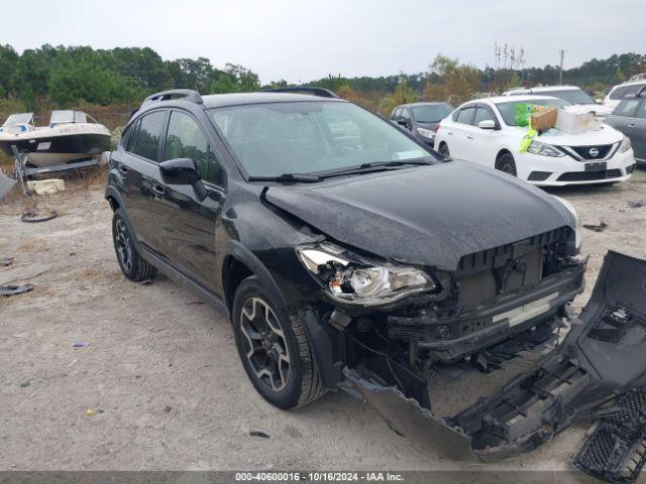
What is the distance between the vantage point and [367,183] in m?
3.20

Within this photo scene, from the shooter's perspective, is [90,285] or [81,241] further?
[81,241]

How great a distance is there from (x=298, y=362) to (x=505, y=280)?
114 centimetres

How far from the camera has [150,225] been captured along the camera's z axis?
4.64 metres

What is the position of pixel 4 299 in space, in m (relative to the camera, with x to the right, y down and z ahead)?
(-3.28, 0.60, 5.54)

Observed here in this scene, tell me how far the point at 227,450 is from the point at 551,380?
177 centimetres

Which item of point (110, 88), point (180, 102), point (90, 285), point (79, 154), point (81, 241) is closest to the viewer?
point (180, 102)

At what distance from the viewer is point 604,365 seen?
9.50ft

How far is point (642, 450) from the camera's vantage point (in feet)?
8.24

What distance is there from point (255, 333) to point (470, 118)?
8.07 metres

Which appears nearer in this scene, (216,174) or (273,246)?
(273,246)

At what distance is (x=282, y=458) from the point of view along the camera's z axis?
2881 millimetres

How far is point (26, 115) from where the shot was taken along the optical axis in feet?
46.6

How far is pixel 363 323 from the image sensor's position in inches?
103

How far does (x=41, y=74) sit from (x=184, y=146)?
38678 mm

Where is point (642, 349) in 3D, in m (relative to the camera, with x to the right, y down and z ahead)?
(1.69, 0.57, 2.86)

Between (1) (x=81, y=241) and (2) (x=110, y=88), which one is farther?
(2) (x=110, y=88)

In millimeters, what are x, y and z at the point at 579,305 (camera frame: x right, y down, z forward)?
(2076, 510, 4355)

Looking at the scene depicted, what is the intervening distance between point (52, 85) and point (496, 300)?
124 ft

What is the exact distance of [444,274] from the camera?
8.00ft

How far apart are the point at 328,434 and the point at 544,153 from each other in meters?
6.59

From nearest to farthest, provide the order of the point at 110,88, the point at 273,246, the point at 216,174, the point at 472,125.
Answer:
the point at 273,246
the point at 216,174
the point at 472,125
the point at 110,88

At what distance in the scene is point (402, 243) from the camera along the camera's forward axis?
98.7 inches
